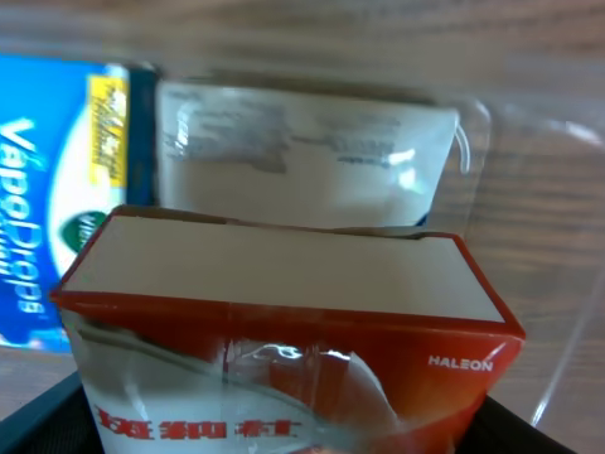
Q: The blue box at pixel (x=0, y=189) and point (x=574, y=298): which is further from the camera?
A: point (x=574, y=298)
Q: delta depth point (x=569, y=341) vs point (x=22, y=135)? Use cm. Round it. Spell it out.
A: seven centimetres
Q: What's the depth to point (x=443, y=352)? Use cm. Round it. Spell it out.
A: six centimetres
